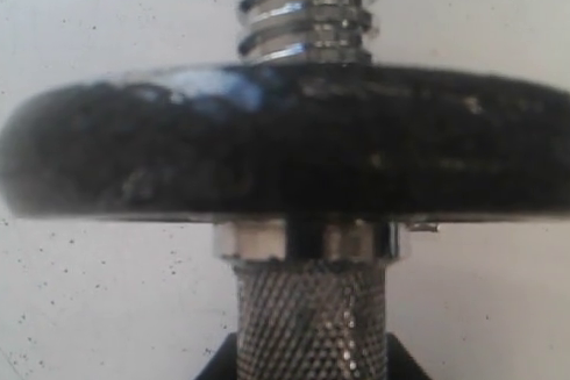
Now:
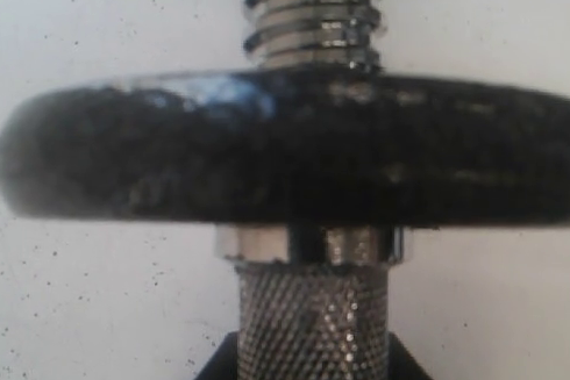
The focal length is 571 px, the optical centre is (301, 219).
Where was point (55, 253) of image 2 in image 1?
[72, 241]
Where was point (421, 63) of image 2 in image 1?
[441, 52]
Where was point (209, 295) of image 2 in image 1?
[227, 285]
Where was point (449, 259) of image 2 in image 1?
[469, 252]
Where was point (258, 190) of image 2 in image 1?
moved
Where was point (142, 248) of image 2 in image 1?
[160, 236]
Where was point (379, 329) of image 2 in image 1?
on the gripper
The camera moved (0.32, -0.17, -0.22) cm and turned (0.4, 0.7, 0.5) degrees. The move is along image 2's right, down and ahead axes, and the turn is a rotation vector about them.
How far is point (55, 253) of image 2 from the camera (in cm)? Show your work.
Match in image 1: (72, 241)
Lens distortion: small
Corrected for the turn = (72, 241) rotated by (-0.4, -0.7, -0.5) degrees = (64, 247)
Shift in x = 64 - 55 = 9 px, too small to triangulate
Depth by eye ~ 14.3 cm
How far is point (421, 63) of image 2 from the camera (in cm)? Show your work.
Match in image 1: (441, 52)
Lens distortion: small
Corrected for the turn = (441, 52) rotated by (-0.4, -0.7, -0.5) degrees = (432, 56)
Shift in x = 432 - 421 = 11 px
Pixels from centre = 432 - 301 = 131 px
Depth = (focal length * move right - pixels from centre * move ahead) / shift = (571 * 0.32 - 131 * (-0.22)) / 11 = (182.72 - (-28.82)) / 11 = 211.54 / 11 = 19.2 cm
